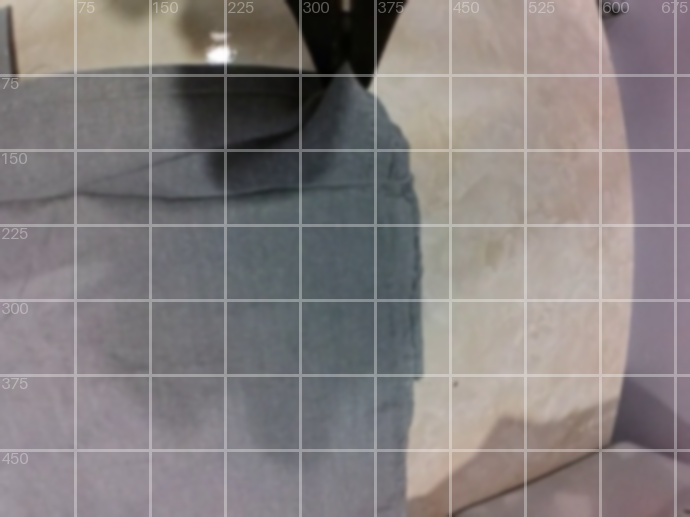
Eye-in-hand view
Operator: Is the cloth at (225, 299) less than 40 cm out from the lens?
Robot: yes
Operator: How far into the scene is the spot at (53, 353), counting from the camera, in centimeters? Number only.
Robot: 14.9
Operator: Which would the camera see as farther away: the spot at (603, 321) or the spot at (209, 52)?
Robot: spot at (603, 321)
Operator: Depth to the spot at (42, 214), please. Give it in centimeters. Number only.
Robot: 14.0
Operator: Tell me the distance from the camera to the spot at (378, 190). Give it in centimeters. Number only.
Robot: 18.7
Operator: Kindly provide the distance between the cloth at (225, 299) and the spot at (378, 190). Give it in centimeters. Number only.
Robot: 9.5
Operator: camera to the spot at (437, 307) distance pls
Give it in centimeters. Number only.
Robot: 21.3
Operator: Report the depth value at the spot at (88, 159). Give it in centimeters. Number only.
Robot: 14.4
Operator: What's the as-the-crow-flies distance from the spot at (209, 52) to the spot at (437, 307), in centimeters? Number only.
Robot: 19.4
